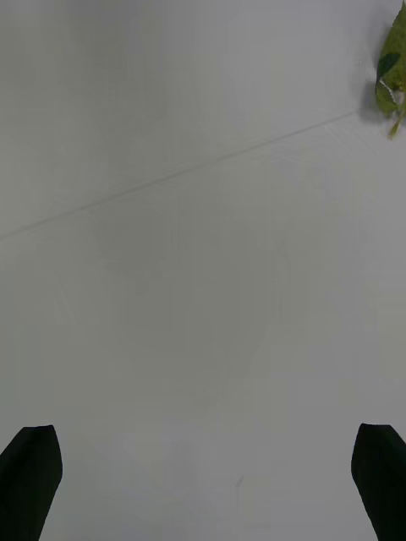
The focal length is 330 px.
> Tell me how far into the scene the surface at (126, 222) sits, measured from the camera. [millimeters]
Looks like 325 millimeters.
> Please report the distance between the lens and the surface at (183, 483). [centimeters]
About 30.3 centimeters from the camera.
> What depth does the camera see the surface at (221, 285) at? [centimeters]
Estimated at 31.1 centimeters.
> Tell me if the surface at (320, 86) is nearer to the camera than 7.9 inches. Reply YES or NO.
NO.
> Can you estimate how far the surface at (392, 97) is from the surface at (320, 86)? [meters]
Best guess: 0.064 meters.
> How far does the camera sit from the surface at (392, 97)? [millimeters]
294 millimeters from the camera.
